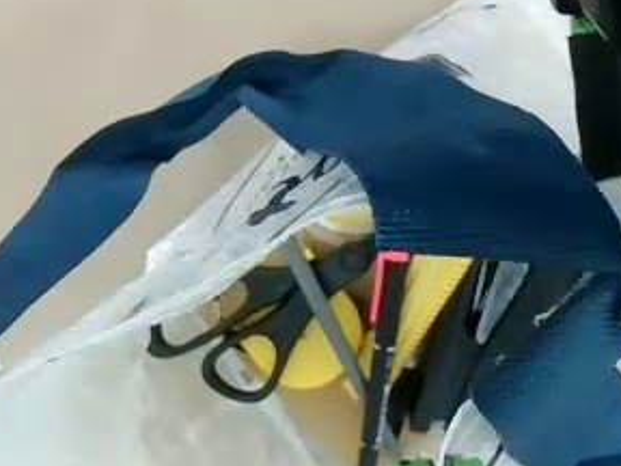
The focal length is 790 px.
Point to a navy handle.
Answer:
(380,156)

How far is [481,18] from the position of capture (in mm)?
277

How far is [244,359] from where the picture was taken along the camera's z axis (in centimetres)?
36.4

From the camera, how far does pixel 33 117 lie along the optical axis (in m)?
0.368

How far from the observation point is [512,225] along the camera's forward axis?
12.7 cm

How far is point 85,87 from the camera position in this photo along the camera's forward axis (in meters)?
0.354

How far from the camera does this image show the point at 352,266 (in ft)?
1.105

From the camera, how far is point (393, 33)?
29.1 centimetres

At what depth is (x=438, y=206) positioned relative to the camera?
0.128 m
